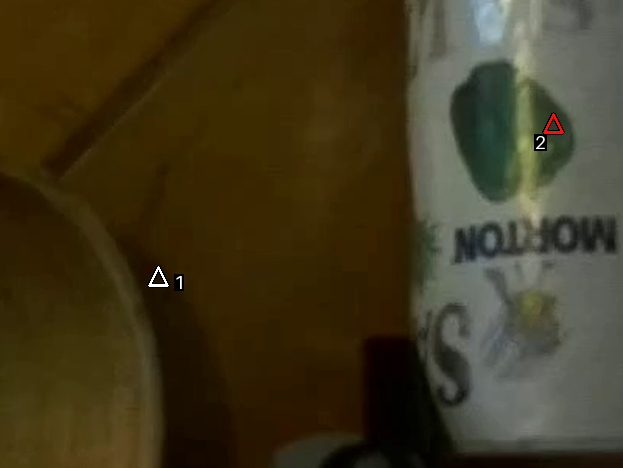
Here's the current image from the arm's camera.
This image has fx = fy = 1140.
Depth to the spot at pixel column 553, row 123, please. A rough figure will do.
~0.15m
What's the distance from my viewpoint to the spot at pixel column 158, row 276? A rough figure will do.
~0.16m
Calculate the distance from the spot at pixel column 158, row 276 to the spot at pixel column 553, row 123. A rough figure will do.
~0.06m
